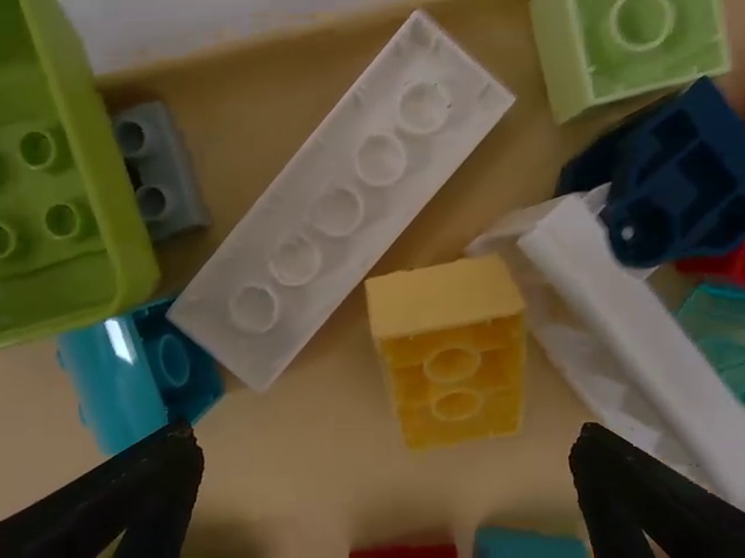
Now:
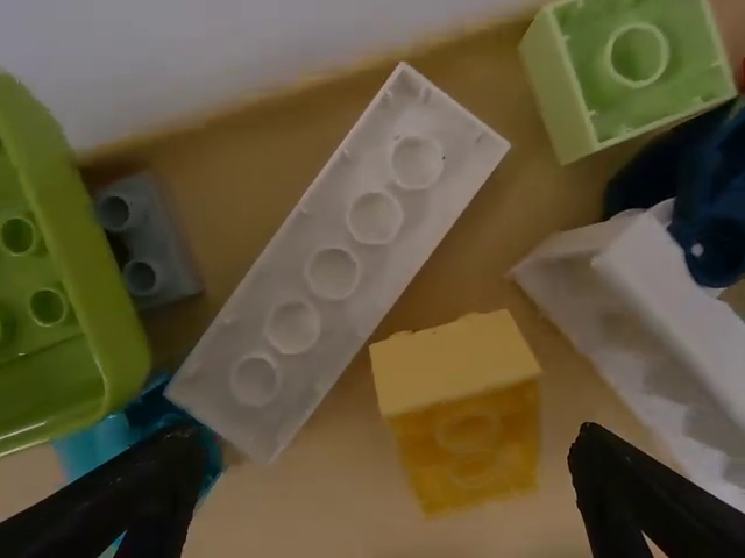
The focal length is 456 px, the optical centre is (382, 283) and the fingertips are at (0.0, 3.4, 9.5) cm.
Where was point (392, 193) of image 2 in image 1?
[398, 137]
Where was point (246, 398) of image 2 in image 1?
[244, 325]
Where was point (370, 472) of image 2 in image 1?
[358, 408]
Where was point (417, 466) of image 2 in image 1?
[404, 395]
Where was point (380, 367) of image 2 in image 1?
[375, 298]
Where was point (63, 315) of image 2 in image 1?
[76, 229]
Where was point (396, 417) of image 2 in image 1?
[388, 342]
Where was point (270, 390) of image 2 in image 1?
[268, 319]
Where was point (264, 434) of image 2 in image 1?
[261, 360]
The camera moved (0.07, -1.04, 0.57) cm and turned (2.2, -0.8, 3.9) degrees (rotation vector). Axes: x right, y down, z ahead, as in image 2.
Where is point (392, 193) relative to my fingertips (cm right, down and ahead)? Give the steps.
Same point in image 1: (398, 137)
Lens distortion: small
With the camera's turn undone = (398, 137) rotated by (-2.2, 0.8, -3.9) degrees = (395, 155)
Parallax in y = 155 − 193 = -38 px
Pixels from centre = 155 − 283 = -128 px
Depth = (focal length × move down − pixels from centre × move ahead) / parallax = (456 × (-1.04) − (-128) × 0.57) / (-38) = (-474.24 − (-72.96)) / (-38) = -401.28 / (-38) = 10.6 cm
Right of the camera = (x − centre x) × depth / focal length = (392 − 382) × 10.6 / 456 = 0.2 cm
Down from the camera = (y − centre y) × depth / focal length = (193 − 283) × 10.6 / 456 = -2.1 cm
Offset = (right, down, depth) − fingertips = (0.2, -2.1, 10.6) − (0.0, 3.4, 9.5) = (0.2, -5.5, 1.1) cm
If I closed now, would that point be between the fingertips? no
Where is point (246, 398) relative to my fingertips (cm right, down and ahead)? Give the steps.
Same point in image 1: (244, 325)
Lens distortion: small
With the camera's turn undone = (244, 325) rotated by (-2.2, 0.8, -3.9) degrees = (254, 352)
Parallax in y = 352 − 398 = -46 px
Pixels from centre = 352 − 283 = 69 px
Depth = (focal length × move down − pixels from centre × move ahead) / parallax = (456 × (-1.04) − 69 × 0.57) / (-46) = (-474.24 − 39.33) / (-46) = -513.57 / (-46) = 11.2 cm
Right of the camera = (x − centre x) × depth / focal length = (246 − 382) × 11.2 / 456 = -3.3 cm
Down from the camera = (y − centre y) × depth / focal length = (398 − 283) × 11.2 / 456 = 2.8 cm
Offset = (right, down, depth) − fingertips = (-3.3, 2.8, 11.2) − (0.0, 3.4, 9.5) = (-3.3, -0.6, 1.7) cm
If I closed now, would that point be between the fingertips? no
